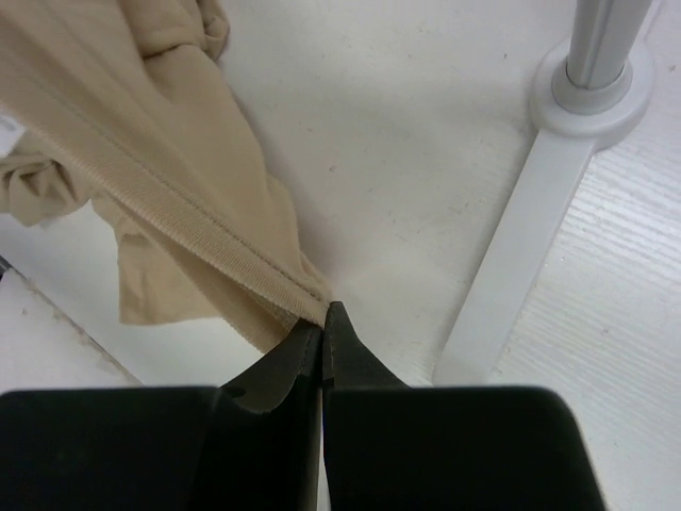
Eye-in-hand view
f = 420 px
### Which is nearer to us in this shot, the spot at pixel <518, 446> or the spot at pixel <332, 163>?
The spot at pixel <518, 446>

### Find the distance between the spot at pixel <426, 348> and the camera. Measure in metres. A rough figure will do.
0.27 meters

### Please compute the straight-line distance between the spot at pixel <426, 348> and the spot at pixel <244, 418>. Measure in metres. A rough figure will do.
0.24 meters

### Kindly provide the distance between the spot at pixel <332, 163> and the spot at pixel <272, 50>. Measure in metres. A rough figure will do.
0.10 meters

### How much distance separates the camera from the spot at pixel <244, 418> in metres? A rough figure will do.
0.04 meters

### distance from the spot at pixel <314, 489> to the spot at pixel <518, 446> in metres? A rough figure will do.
0.05 meters

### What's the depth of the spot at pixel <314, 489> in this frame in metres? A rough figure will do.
0.07 meters

